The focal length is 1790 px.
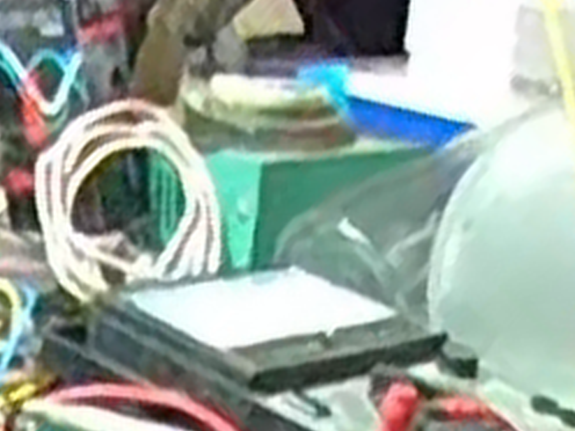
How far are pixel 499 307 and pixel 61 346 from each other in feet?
0.56

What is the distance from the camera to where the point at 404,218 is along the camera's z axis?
2.804ft

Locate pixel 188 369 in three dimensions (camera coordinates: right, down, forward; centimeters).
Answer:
(-3.5, 5.5, 63.8)

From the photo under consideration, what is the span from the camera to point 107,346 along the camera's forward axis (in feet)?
2.18

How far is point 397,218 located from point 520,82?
118mm

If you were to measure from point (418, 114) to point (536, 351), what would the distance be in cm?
27.0

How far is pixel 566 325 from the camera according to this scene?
0.69m

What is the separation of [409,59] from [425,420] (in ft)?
1.50

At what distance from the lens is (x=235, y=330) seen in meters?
0.73

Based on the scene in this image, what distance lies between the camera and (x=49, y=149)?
2.576 ft

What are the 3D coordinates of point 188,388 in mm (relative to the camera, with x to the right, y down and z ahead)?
(-35, 61, 636)

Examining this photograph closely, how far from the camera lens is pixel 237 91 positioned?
2.678 feet

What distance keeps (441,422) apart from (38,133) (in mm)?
298

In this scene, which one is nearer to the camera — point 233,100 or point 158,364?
point 158,364

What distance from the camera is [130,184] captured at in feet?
2.75

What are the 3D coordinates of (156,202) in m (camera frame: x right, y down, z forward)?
(-0.062, -0.006, 0.845)

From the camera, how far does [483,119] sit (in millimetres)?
936

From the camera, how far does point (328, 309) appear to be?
0.71 meters

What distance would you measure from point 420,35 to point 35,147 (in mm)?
282
